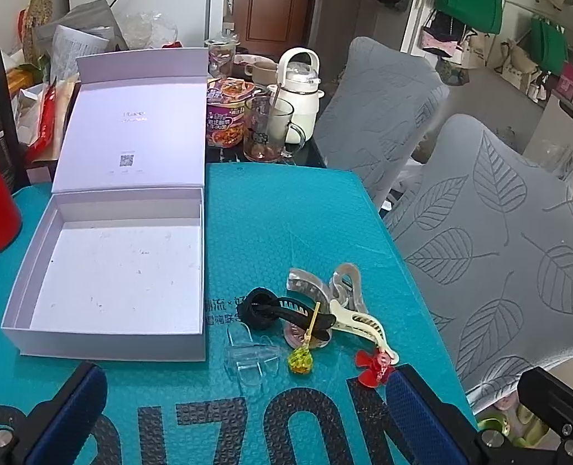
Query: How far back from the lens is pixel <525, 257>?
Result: It's roughly 42.3cm from the lens.
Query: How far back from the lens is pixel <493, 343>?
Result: It's roughly 42.6cm from the lens.
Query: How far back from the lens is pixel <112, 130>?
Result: It's roughly 45.0cm from the lens.
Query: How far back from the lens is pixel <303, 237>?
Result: It's roughly 48.8cm from the lens.
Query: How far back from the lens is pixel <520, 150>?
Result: It's roughly 168.8cm from the lens.
